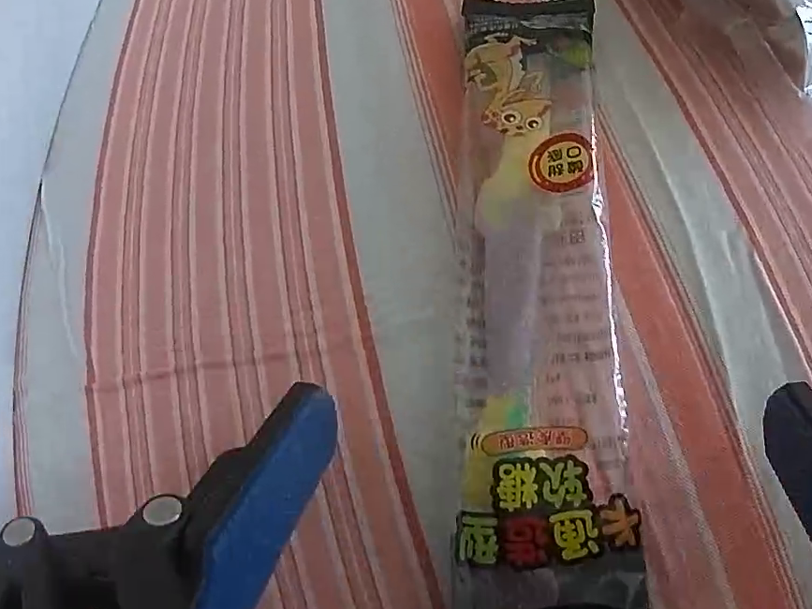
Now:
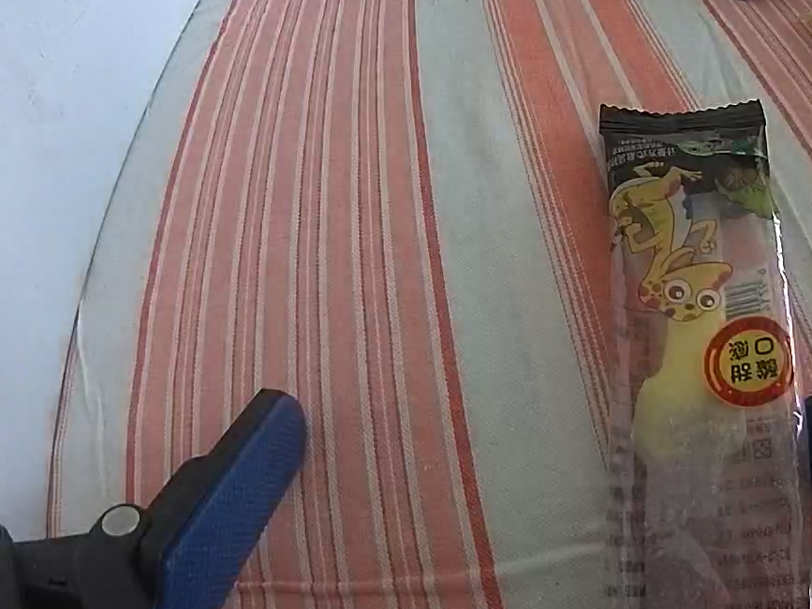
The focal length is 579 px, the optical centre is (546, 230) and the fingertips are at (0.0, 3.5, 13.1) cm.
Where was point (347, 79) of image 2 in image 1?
out of view
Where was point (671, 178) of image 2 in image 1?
[513, 43]
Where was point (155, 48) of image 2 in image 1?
out of view
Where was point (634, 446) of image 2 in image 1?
[475, 229]
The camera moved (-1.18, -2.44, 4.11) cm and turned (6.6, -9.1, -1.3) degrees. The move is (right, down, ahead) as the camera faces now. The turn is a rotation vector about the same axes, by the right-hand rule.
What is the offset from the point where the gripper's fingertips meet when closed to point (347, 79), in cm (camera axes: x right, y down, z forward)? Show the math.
Same point in image 1: out of view, so can't triangulate
Estimated depth ≈ 17.6 cm
Right of the camera ≈ -6.5 cm
Down from the camera ≈ -4.9 cm
Offset = (right, down, depth) − fingertips = (-6.5, -4.9, 17.6) − (0.0, 3.5, 13.1) = (-6.5, -8.4, 4.5) cm
If I closed now, would that point be between the fingertips? no
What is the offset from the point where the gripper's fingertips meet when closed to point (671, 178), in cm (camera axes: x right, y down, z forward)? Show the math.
Same point in image 1: (513, 43)
Lens distortion: small
With the camera's turn undone = (513, 43) rotated by (-6.6, 9.1, 1.3) degrees = (608, 114)
Parallax in y = 114 − 178 = -64 px
Pixels from centre = 114 − 230 = -116 px
Depth = (focal length × move down − pixels from centre × move ahead) / parallax = (579 × (-2.44) − (-116) × 4.11) / (-64) = (-1412.76 − (-476.76)) / (-64) = -936 / (-64) = 14.6 cm
Right of the camera = (x − centre x) × depth / focal length = (671 − 546) × 14.6 / 579 = 3.2 cm
Down from the camera = (y − centre y) × depth / focal length = (178 − 230) × 14.6 / 579 = -1.3 cm
Offset = (right, down, depth) − fingertips = (3.2, -1.3, 14.6) − (0.0, 3.5, 13.1) = (3.2, -4.8, 1.5) cm
If I closed now, would that point be between the fingertips? no
